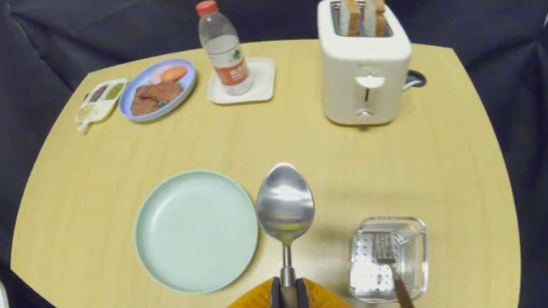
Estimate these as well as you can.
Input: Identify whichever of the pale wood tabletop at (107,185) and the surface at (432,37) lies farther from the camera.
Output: Looks like the surface at (432,37).
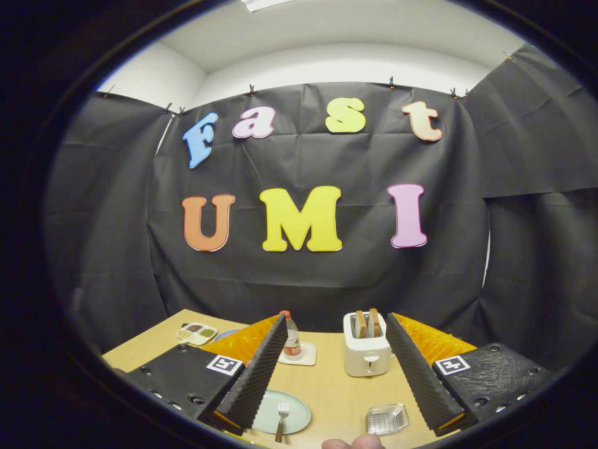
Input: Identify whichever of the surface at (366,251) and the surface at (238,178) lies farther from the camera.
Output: Looks like the surface at (238,178).
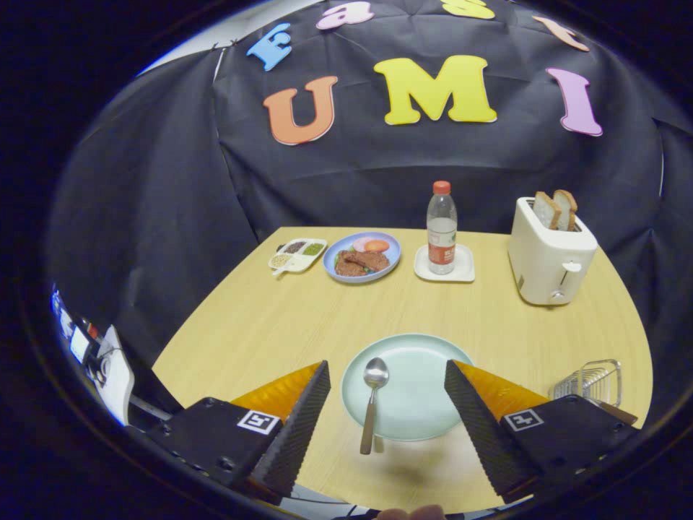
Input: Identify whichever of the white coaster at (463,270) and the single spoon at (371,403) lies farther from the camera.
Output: Looks like the white coaster.
